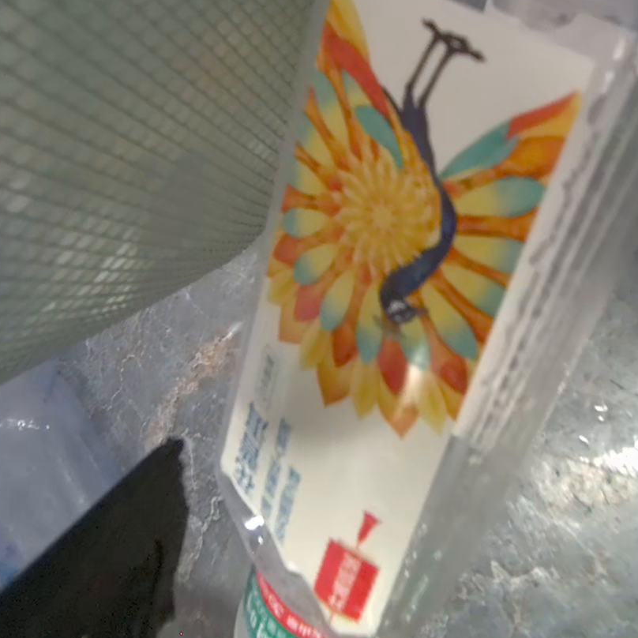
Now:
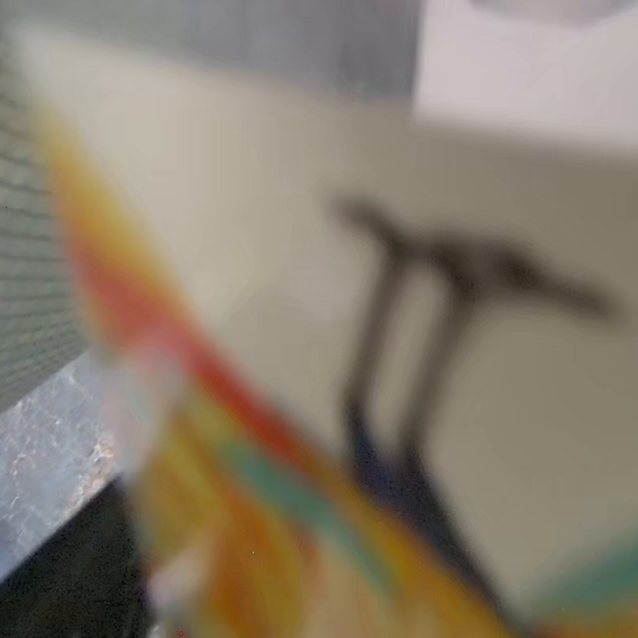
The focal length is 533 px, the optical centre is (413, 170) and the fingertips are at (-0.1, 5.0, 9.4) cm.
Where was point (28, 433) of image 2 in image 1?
[141, 337]
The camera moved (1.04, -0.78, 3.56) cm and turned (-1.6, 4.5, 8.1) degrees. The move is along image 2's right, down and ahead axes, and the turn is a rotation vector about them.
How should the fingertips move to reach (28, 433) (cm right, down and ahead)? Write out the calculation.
Match in image 1: (141, 337)
Lens distortion: small
With the camera's turn undone = (141, 337) rotated by (1.6, -4.5, -8.1) degrees = (116, 368)
Shift in x = 116 - 28 = 88 px
Pixels from centre = 116 - 413 = -297 px
Depth = (focal length * move right - pixels from centre * move ahead) / shift = (533 * 1.04 - (-297) * 3.56) / 88 = (554.32 - (-1057.32)) / 88 = 1611.64 / 88 = 18.3 cm
Right of the camera ~ -13.3 cm
Down from the camera ~ 8.5 cm
Offset = (right, down, depth) - fingertips = (-13.3, 8.5, 18.3) - (-0.1, 5.0, 9.4) = (-13.2, 3.5, 8.9) cm
Between the fingers? no
